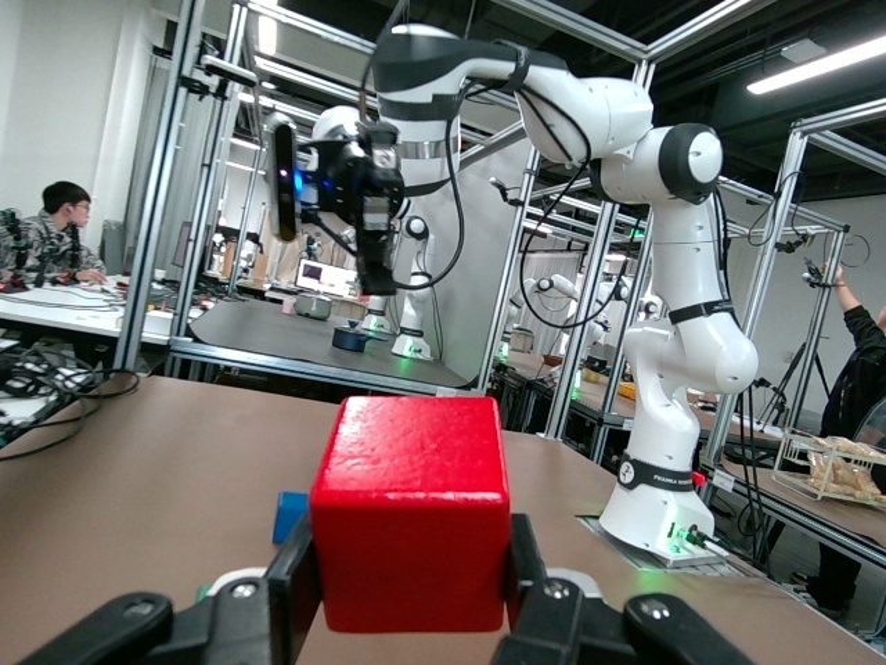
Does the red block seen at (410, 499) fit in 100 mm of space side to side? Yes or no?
yes
